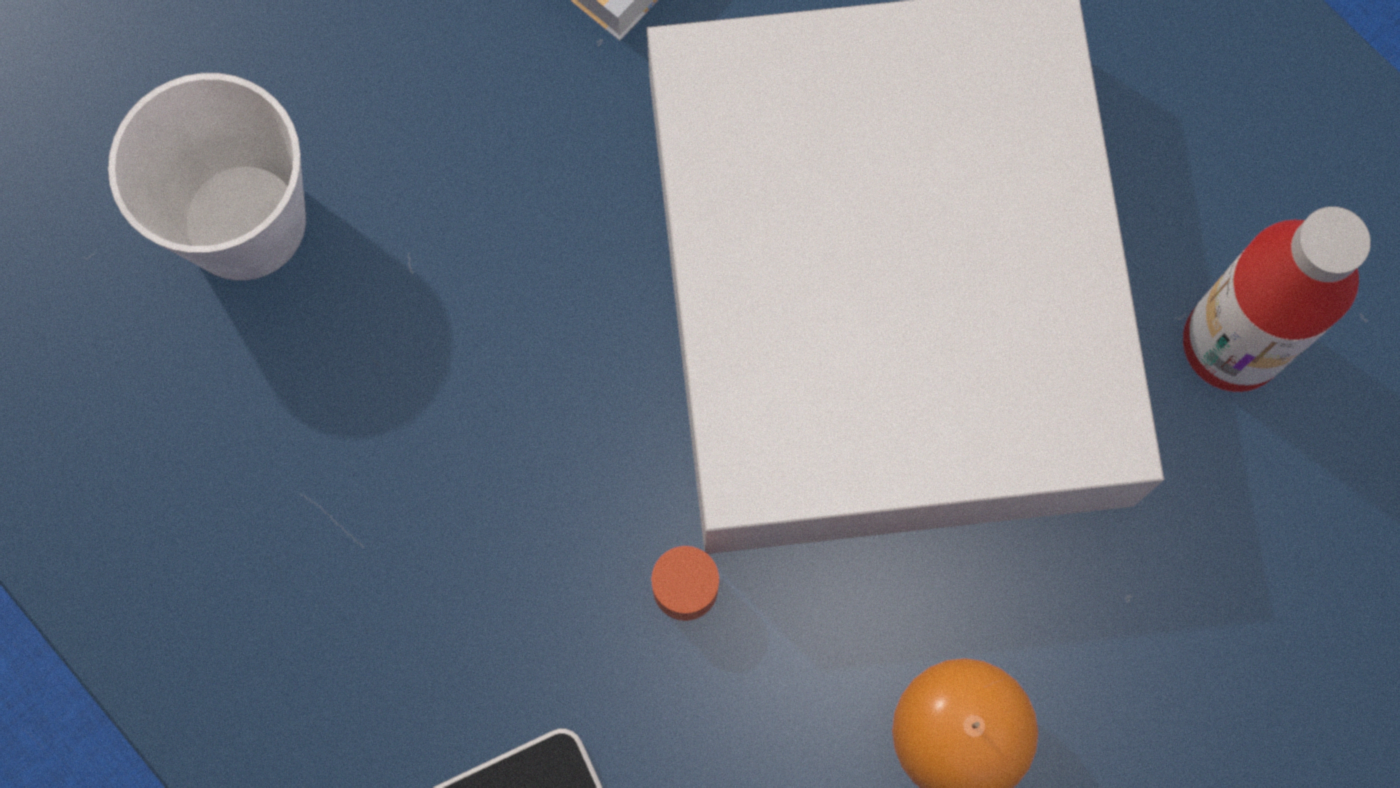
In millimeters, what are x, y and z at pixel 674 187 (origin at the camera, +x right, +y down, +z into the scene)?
(-12, -100, 949)

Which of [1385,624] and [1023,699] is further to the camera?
[1385,624]

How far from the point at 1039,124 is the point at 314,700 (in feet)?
1.482

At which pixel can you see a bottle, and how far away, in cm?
[1276, 299], 87.6 cm

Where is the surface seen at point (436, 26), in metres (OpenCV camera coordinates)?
(-0.140, -0.195, 1.041)

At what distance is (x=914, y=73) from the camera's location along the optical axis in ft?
3.164

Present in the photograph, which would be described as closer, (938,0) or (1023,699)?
(1023,699)

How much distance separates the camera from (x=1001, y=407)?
36.33 inches

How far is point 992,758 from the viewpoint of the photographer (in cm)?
88.9

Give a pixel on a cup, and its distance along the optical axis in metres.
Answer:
[212, 174], 1.014 metres

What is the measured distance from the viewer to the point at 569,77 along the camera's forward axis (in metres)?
1.034

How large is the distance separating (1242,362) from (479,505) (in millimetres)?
380

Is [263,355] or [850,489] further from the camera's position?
[263,355]

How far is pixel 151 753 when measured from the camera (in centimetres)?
94.6

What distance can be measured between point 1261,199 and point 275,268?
1.677 feet

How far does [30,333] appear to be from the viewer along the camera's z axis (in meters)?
0.998

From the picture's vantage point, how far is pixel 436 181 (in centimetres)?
101.9

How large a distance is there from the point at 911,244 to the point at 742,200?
0.084 meters

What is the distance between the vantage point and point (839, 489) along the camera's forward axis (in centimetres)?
91.3
